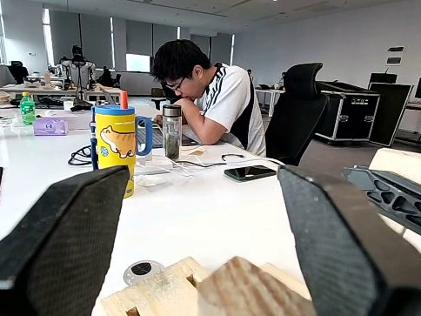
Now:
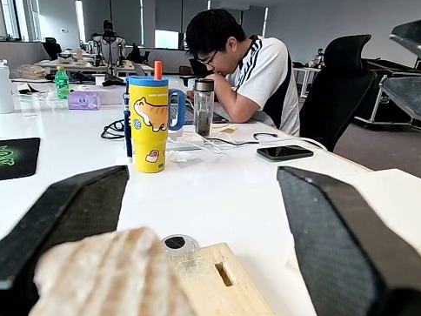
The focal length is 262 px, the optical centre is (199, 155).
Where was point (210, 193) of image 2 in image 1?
[179, 216]
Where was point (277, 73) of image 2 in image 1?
[240, 98]
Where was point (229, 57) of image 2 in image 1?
[196, 84]
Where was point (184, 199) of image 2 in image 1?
[153, 224]
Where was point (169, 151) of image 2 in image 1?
[138, 176]
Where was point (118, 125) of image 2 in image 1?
[87, 151]
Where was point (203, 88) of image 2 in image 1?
[171, 113]
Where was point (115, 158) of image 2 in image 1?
hidden
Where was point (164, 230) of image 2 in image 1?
[132, 256]
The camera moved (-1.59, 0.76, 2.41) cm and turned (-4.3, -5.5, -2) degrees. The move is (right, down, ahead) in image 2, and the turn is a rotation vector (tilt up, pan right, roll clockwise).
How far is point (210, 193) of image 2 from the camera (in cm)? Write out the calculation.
In image 1: (179, 216)
Lens distortion: small
Without the rotation = (179, 216) rotated by (4.3, 5.5, 2) degrees = (203, 195)
Disparity in x = 203 - 210 = -7 px, too small to triangulate
Depth ~ 51.8 cm
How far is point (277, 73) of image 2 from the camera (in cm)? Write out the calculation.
In image 1: (240, 98)
Lens distortion: small
Without the rotation = (240, 98) rotated by (4.3, 5.5, 2) degrees = (270, 78)
Disparity in x = 270 - 277 = -7 px, too small to triangulate
Depth ~ 101.3 cm
